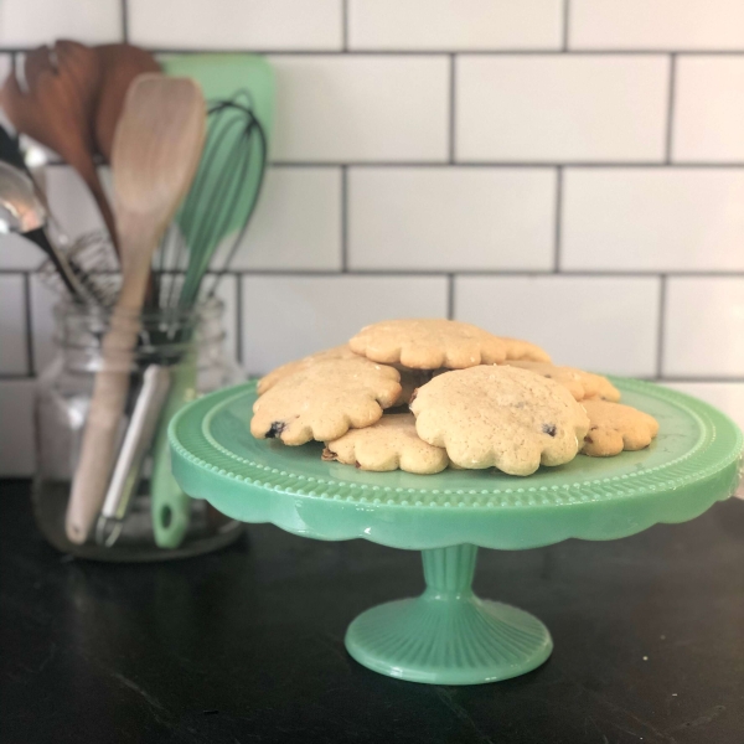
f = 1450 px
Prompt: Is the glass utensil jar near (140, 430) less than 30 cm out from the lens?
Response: no

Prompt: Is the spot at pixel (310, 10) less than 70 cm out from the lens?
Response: no

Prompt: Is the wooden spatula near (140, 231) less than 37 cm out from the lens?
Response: no

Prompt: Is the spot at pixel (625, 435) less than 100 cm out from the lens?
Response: yes

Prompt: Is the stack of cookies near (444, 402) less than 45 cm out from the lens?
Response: no

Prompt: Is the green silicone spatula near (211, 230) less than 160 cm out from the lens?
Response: yes

